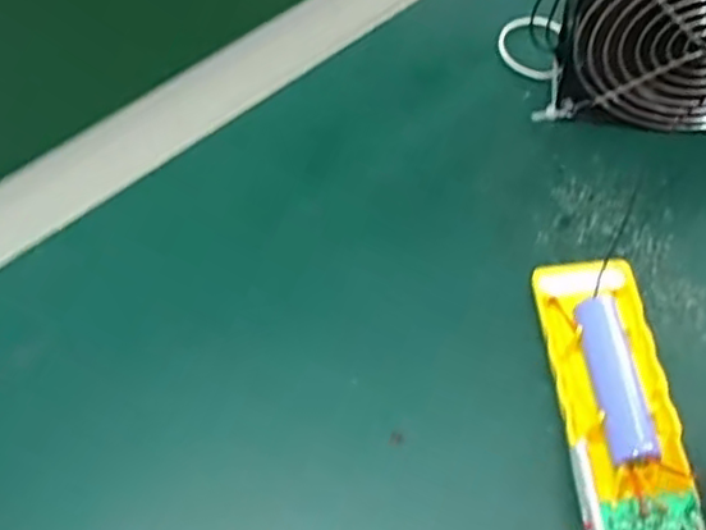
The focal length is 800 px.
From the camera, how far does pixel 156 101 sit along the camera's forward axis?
1.406ft

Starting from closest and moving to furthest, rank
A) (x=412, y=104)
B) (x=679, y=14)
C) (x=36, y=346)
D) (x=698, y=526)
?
(x=698, y=526)
(x=679, y=14)
(x=36, y=346)
(x=412, y=104)

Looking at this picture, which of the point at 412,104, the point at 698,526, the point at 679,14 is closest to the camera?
the point at 698,526

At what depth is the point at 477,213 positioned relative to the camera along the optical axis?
1.246 ft

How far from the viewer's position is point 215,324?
0.357 meters

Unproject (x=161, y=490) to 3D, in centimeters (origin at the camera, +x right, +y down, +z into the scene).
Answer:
(-7.2, 8.6, 32.9)

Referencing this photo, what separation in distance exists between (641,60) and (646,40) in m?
0.013

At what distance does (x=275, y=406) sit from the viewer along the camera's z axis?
34.2 centimetres

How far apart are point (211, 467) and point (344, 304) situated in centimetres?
8.6

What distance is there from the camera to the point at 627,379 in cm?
30.2

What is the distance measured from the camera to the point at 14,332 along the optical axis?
1.187ft

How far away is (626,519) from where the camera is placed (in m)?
0.283

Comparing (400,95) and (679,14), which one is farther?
(400,95)

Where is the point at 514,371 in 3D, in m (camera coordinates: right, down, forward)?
(0.069, 0.045, 0.341)

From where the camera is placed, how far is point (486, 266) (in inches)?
14.37

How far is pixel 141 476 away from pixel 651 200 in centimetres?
25.5

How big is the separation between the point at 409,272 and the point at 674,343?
120mm

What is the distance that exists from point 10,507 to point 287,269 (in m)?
0.138

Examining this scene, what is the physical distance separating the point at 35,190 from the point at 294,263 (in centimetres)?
14.1

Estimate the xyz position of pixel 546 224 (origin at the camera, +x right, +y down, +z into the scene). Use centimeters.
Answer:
(9.2, -1.9, 37.1)

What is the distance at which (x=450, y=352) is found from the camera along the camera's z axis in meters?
0.348

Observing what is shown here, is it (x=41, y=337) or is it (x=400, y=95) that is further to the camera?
(x=400, y=95)
